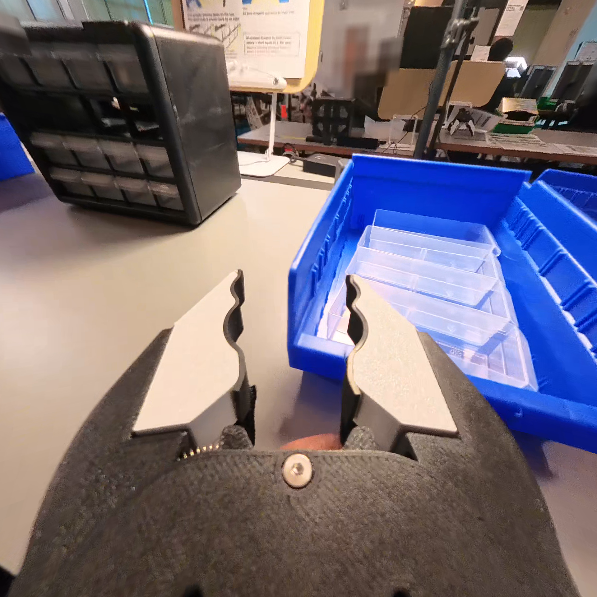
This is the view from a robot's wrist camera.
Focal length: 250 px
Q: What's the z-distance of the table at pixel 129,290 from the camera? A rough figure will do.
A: 11 in
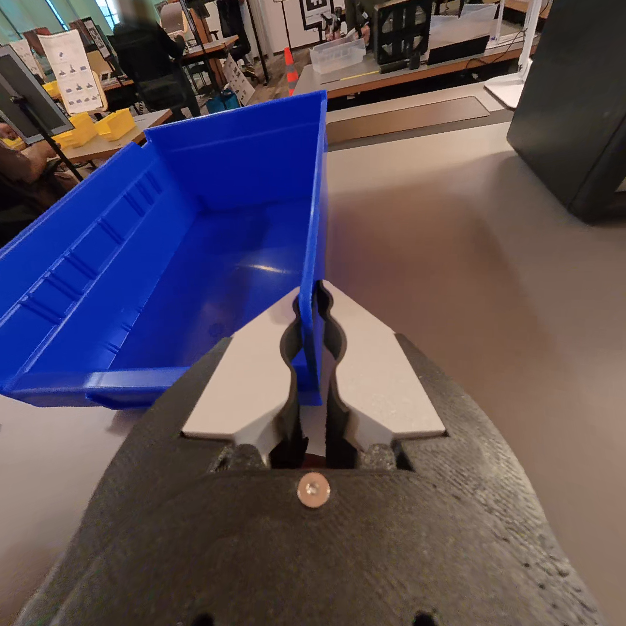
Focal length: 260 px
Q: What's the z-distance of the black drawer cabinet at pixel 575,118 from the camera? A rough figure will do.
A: 8 in
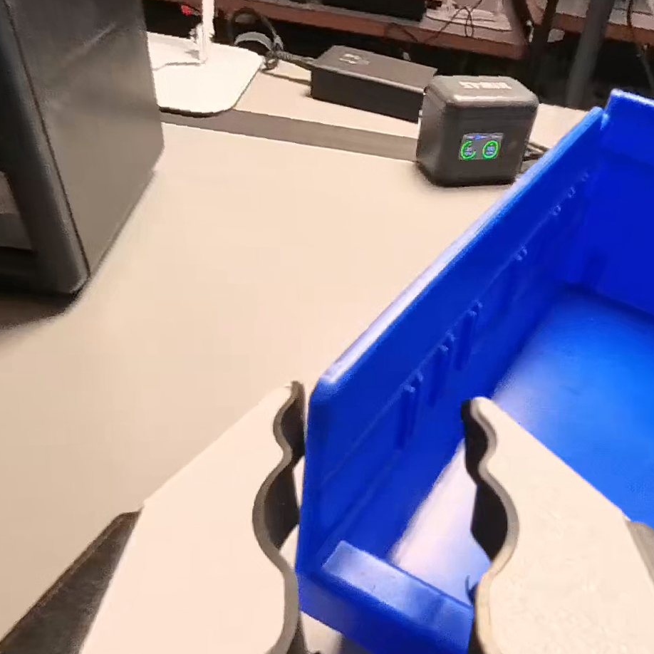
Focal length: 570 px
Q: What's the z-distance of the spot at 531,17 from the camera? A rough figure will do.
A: 64 in
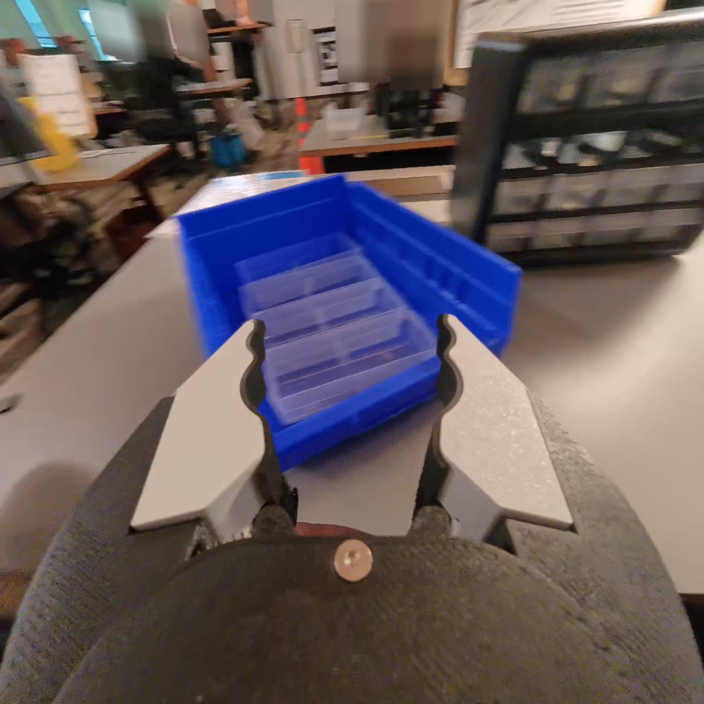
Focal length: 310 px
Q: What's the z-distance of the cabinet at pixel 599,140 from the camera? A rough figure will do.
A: 12 in
